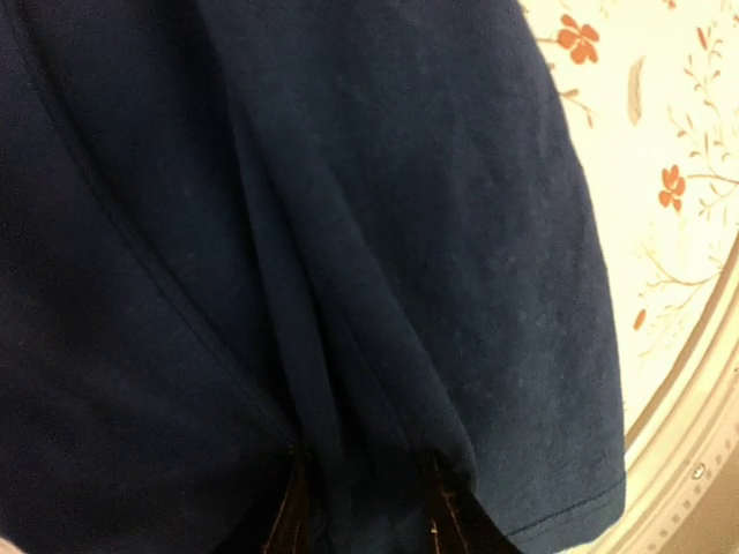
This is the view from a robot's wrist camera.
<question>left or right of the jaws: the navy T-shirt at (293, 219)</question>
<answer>Left!</answer>
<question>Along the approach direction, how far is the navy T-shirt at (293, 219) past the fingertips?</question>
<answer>Something like 0.02 m.</answer>
